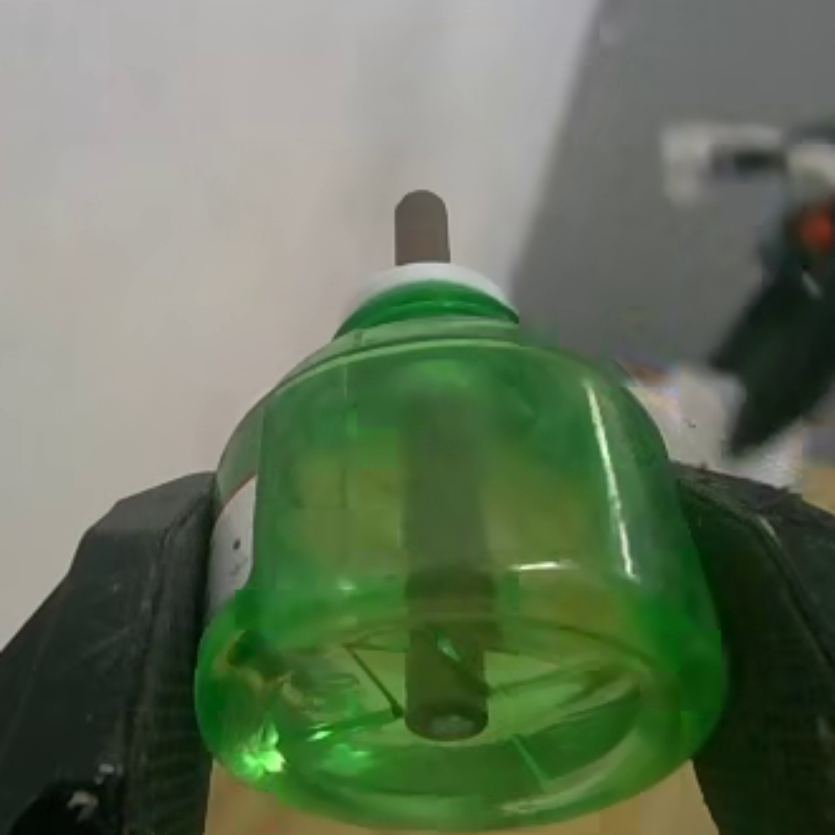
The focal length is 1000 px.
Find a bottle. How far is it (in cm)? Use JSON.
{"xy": [461, 623], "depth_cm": 7.0}
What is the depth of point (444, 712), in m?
0.08
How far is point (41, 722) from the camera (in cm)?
6.4
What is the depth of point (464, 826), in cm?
9.0
